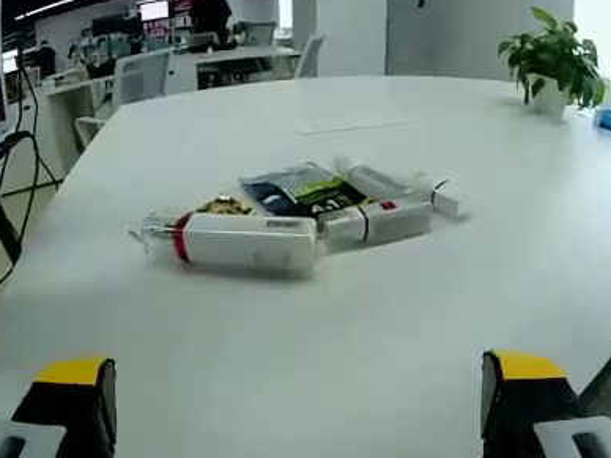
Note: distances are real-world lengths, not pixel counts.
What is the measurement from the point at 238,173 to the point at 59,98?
92.63 inches

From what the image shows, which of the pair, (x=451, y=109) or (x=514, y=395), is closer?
(x=514, y=395)

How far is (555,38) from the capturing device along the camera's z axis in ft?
2.267

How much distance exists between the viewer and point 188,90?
2.158 meters

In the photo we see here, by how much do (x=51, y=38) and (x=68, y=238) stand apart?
21.442 ft

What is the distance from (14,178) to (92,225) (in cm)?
258.6

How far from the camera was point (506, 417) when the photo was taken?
6.8 centimetres

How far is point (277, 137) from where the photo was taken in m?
0.593

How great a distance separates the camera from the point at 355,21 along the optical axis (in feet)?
8.682

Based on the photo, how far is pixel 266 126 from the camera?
2.155 feet

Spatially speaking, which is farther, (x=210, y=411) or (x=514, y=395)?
(x=210, y=411)

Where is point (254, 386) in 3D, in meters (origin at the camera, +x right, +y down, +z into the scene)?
(-0.034, 0.107, 0.206)

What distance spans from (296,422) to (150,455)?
0.097 metres

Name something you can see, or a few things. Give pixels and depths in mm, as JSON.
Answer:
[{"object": "smaller white bottle", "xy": [374, 224], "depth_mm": 321}, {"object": "long white tube", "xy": [244, 244], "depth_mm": 285}, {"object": "dark green packet", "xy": [303, 194], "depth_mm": 404}, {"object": "white table", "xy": [311, 395], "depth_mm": 199}, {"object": "potted plant", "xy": [553, 68], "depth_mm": 715}]

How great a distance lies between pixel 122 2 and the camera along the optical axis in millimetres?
4154

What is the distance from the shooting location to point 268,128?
64.1cm

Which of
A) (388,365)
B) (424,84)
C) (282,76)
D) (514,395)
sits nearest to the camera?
(514,395)

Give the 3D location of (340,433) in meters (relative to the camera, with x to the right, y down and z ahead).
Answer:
(0.022, 0.126, 0.176)
